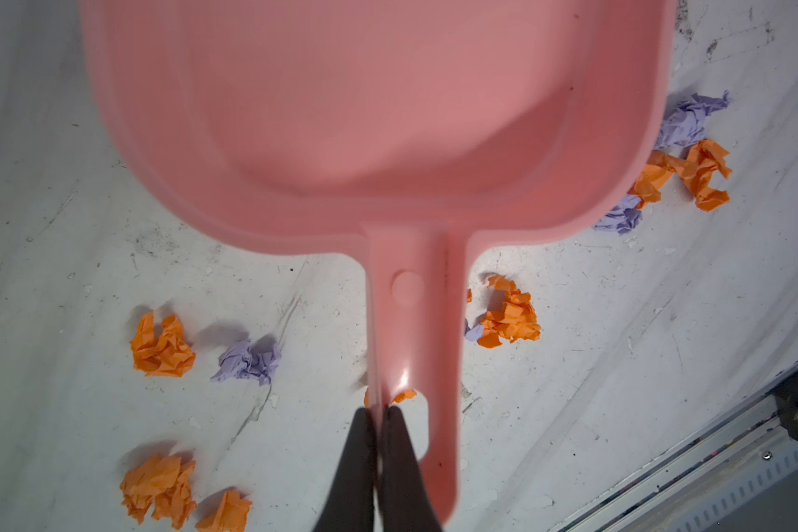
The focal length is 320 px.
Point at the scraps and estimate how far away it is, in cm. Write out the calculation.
Position in the image: (163, 345)
Edge pixels: (130, 343), (190, 346)
Size in the image = sqrt((190 - 130)**2 + (346 - 343)**2) = 60 px
Physical size ~ 3.4 cm
Depth = focal length * physical size / size in the image = 320 * 3.4 / 60 = 18.1 cm
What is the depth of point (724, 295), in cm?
26.4
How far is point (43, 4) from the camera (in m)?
0.154
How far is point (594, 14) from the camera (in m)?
0.101
